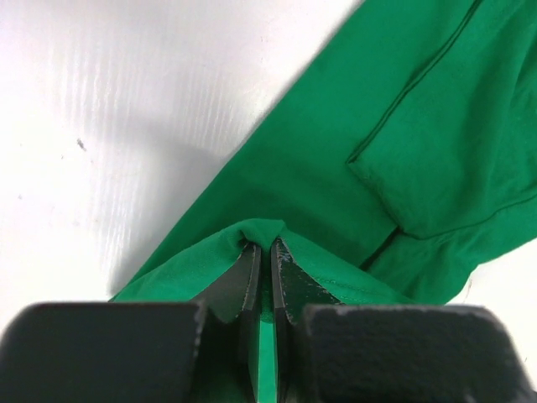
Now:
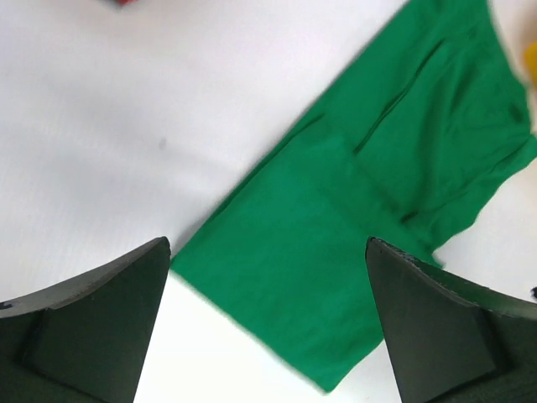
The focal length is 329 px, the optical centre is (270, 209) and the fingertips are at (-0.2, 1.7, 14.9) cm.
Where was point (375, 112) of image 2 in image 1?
[396, 83]
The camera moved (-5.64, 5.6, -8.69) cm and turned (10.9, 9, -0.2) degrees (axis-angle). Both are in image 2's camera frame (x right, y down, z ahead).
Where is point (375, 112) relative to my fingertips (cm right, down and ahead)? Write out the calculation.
In image 1: (396, 83)
Lens distortion: small
Corrected for the turn = (396, 83) rotated by (-10.9, -9, 0.2) degrees = (335, 155)
Disparity in y = 155 − 112 = 43 px
Pixels from centre = 155 − 209 = -54 px
Depth = (focal length × move down − pixels from centre × move ahead) / disparity = (329 × 5.6 − (-54) × (-8.69)) / 43 = (1842.4 − 469.26) / 43 = 1373.14 / 43 = 31.9 cm
Right of the camera ≈ 10.3 cm
Down from the camera ≈ -9.5 cm
From the fingertips = (right, down, depth) − fingertips = (10.3, -9.5, 31.9) − (-0.2, 1.7, 14.9) = (10.5, -11.2, 17.0) cm
Between the fingers? no
